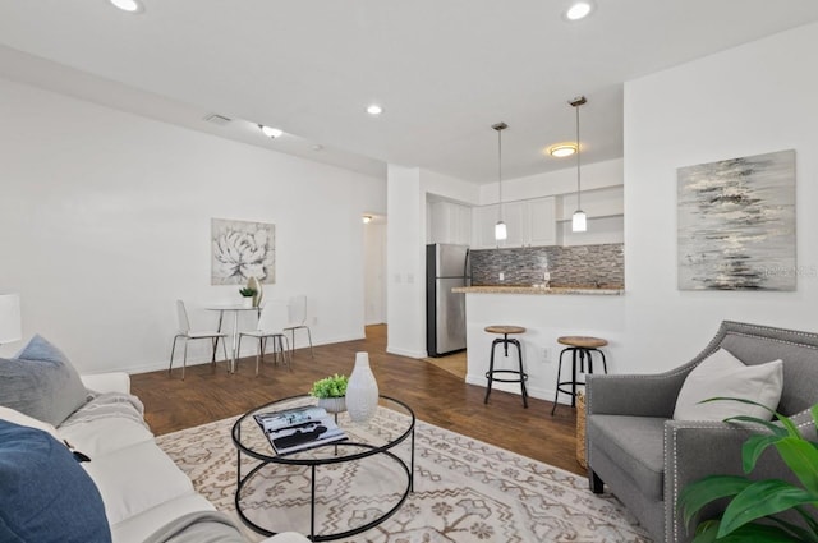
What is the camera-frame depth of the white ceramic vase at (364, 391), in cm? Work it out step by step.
Edge pixels: (362, 351), (362, 423)
Actual span across the view: about 36.5 cm
Span in pixels = 423 - 351 = 72 px
Focal length: about 380 px
Distance = focal length * actual span / span in pixels = 380 * 36.5 / 72 = 192.6 cm
